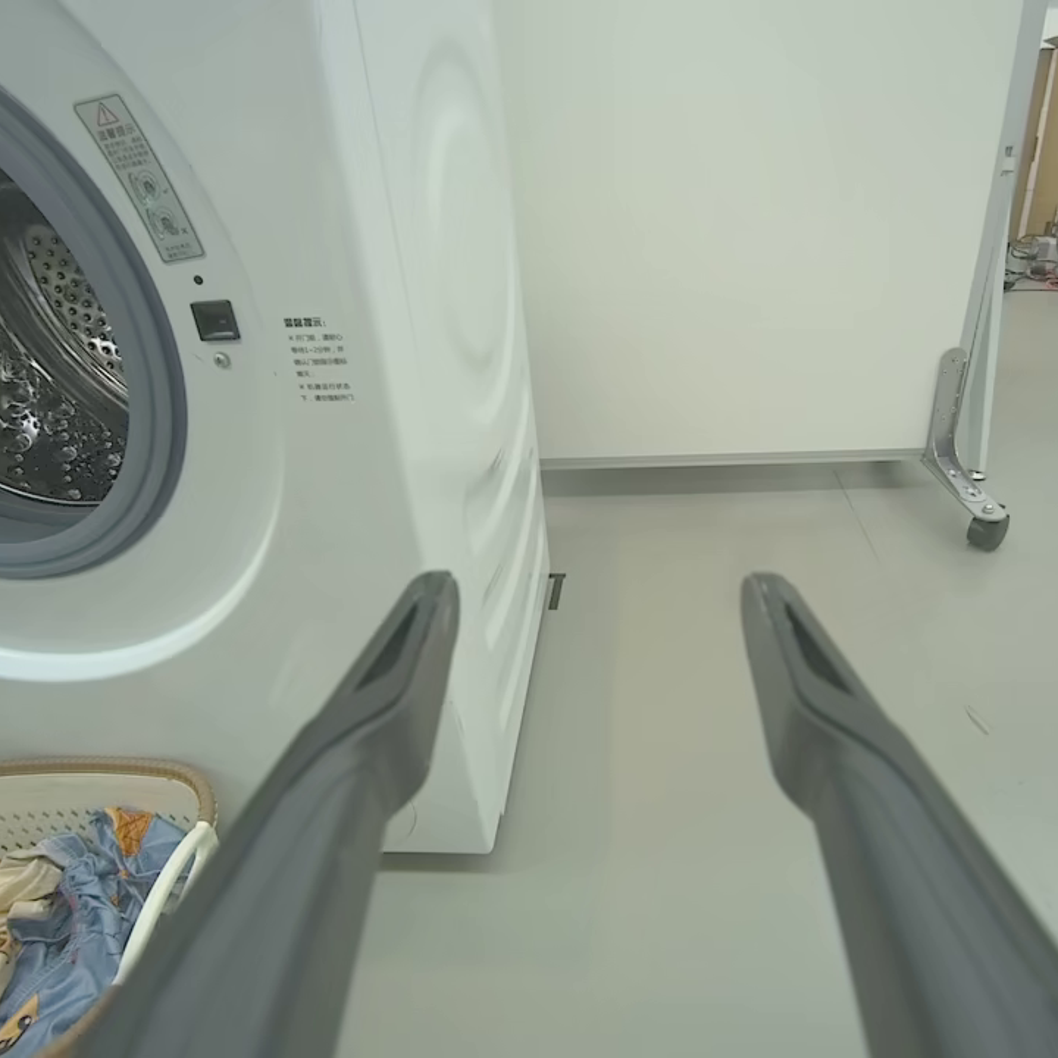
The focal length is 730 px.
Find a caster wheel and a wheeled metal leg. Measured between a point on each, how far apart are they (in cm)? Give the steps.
Caster wheel: pixel (986, 531), depth ≈ 95.5 cm
Wheeled metal leg: pixel (954, 369), depth ≈ 99.7 cm
Difference across the image ≈ 22.7 cm
Depth difference = 99.7 - 95.5 = 4.2 cm
Distance = sqrt(difference across the image^2 + depth difference^2) = sqrt(22.7^2 + 4.2^2) = 23.1 cm
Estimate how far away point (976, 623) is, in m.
0.84
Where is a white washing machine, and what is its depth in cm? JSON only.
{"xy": [72, 387], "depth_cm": 69.6}
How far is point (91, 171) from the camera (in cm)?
34.7
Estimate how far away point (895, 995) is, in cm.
6.1
